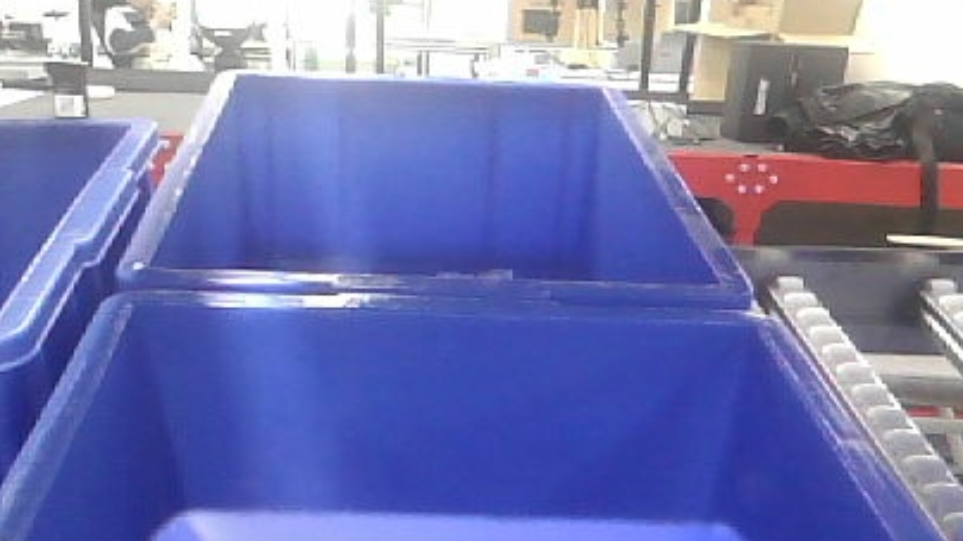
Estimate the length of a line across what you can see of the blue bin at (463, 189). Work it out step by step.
True size ≈ 33.9 cm
Edges: (163, 180), (690, 196)
Apparent size = √((690 - 163)² + (196 - 180)²) = 527 px
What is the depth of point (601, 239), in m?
0.939
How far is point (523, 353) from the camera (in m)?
0.609
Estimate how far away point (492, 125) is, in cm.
100.6
